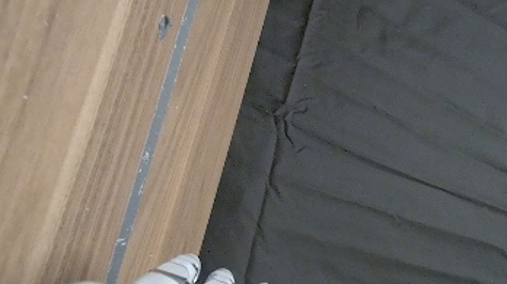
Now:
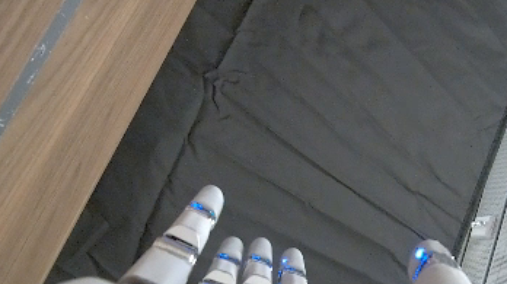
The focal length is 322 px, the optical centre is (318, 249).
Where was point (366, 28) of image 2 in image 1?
[430, 7]
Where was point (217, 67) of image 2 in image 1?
[285, 101]
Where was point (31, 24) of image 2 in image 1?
[135, 138]
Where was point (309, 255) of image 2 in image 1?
[406, 270]
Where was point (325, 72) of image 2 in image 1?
[393, 70]
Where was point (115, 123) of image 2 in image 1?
[208, 190]
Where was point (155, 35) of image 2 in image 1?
[229, 94]
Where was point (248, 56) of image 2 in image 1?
[312, 80]
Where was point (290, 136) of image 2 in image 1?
[367, 149]
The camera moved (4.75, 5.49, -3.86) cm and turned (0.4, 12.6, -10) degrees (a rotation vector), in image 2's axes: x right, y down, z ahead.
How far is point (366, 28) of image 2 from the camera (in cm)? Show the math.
Match in image 1: (430, 7)
Lens distortion: small, but non-square pixels can throw off triangulation
Depth by eye: about 80.5 cm
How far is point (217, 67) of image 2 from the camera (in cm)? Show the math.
Match in image 1: (285, 101)
Lens distortion: small, but non-square pixels can throw off triangulation
Depth by eye: about 64.4 cm
